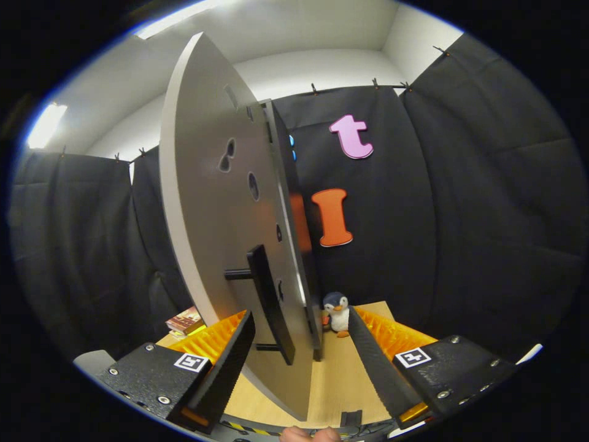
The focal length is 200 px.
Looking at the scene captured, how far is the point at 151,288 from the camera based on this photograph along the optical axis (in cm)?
101.2

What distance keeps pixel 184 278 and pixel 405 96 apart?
4.003ft

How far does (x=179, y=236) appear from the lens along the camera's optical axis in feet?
0.42

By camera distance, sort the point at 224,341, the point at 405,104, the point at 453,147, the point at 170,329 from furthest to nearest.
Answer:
1. the point at 170,329
2. the point at 405,104
3. the point at 453,147
4. the point at 224,341

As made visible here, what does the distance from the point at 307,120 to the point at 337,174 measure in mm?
369

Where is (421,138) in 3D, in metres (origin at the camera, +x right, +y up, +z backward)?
(0.602, 0.464, -0.745)

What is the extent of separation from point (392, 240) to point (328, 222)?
321 mm

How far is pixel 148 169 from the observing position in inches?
44.23

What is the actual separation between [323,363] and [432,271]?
702 millimetres

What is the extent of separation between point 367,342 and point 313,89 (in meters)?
1.23

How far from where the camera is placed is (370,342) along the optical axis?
0.292ft

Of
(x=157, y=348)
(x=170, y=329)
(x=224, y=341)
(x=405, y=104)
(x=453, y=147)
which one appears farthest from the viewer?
(x=170, y=329)

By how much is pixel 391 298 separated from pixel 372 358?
0.97 metres

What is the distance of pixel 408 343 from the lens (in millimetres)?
78

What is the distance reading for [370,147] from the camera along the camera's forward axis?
0.85 m

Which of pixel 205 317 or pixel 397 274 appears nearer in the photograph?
pixel 205 317

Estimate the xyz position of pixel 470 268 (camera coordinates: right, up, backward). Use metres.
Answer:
(0.811, -0.241, -0.631)

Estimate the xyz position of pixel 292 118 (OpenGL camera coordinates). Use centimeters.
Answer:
(-1.3, 60.3, -91.1)

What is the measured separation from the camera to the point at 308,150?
0.91 meters

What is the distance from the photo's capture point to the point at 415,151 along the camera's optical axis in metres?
0.77

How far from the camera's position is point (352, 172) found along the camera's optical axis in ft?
2.88

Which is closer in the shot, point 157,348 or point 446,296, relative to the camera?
point 157,348

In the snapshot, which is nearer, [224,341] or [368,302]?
[224,341]
